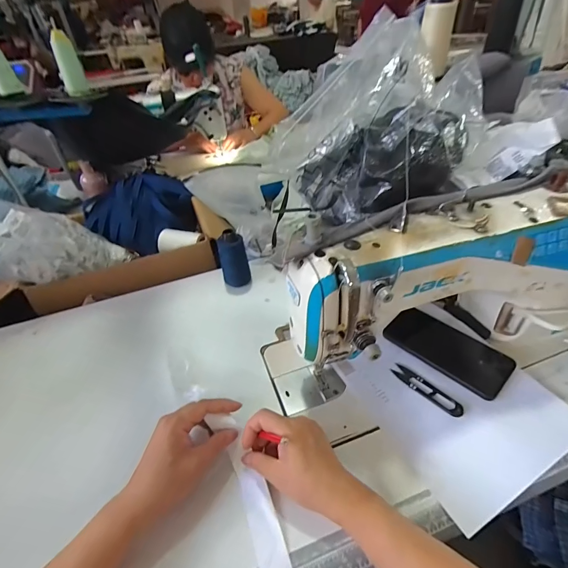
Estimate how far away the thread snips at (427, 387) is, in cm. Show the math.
Edges: (395, 367), (463, 415)
Real size: about 10.9 cm
Size in pixels = sqrt((463 - 395)^2 + (415 - 367)^2) = 83 px
Focal length: about 330 px
Distance = focal length * real size / size in pixels = 330 * 10.9 / 83 = 43.3 cm
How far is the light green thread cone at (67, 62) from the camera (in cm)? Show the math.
Edges: (52, 17), (78, 97)
Real size: about 17.2 cm
Size in pixels = sqrt((78 - 52)^2 + (97 - 17)^2) = 84 px
Distance = focal length * real size / size in pixels = 330 * 17.2 / 84 = 67.6 cm
